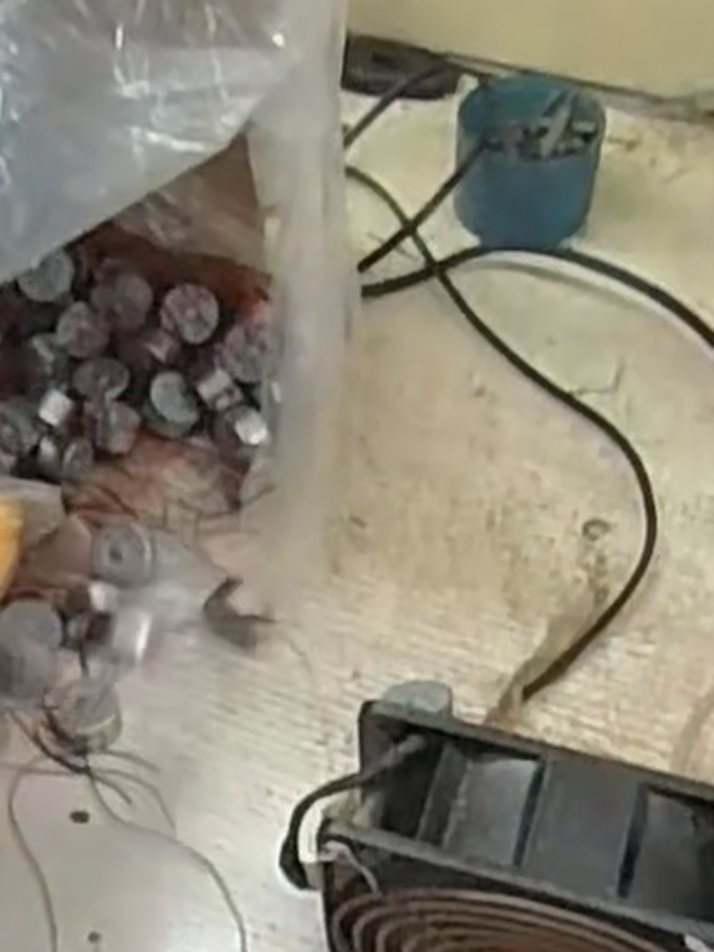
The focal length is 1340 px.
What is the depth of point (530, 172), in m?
0.575
